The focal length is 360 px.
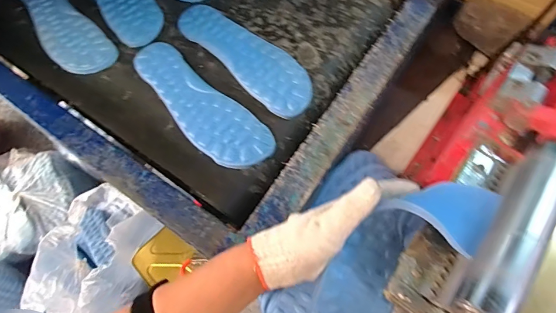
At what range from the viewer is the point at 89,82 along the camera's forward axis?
51.8 cm

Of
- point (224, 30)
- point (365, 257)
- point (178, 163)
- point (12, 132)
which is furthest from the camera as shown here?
point (12, 132)

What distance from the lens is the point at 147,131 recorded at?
48.8 centimetres

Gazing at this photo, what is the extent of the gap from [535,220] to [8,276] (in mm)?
1119

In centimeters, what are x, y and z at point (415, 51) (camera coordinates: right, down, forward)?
(21.7, -16.6, 57.0)

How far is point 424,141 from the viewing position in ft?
1.86

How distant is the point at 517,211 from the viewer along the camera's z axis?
28.0 cm

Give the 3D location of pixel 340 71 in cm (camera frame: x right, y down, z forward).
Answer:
(9.0, -12.4, 52.4)

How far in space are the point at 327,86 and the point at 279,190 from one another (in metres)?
0.17

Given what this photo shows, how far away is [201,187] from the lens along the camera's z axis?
0.45 metres

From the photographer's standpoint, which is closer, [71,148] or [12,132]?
[71,148]

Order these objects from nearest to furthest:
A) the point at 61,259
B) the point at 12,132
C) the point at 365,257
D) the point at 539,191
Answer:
the point at 539,191 < the point at 365,257 < the point at 61,259 < the point at 12,132

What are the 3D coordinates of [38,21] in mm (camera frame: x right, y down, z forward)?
(-377, -212, 559)

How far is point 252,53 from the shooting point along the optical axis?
1.696 feet

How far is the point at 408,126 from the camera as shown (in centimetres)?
58.8

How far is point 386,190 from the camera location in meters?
0.35

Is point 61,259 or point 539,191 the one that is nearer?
point 539,191

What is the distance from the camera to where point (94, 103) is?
50.9 cm

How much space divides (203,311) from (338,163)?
0.27 metres

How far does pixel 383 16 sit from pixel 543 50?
0.25 meters

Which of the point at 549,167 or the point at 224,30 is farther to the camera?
the point at 224,30

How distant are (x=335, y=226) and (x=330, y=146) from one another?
0.17m

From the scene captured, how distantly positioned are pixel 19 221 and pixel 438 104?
1019mm
